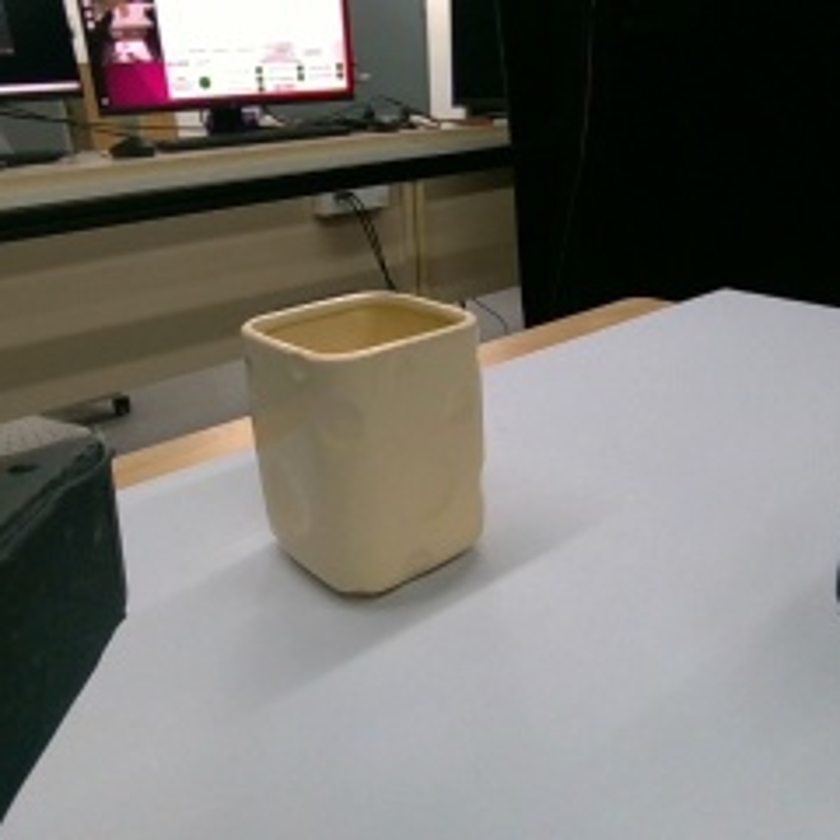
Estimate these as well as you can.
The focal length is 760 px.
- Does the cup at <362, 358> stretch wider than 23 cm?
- No.
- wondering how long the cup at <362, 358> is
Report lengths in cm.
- Around 13.6 cm long.
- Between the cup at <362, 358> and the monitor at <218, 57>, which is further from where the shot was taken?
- The monitor, I'd say.
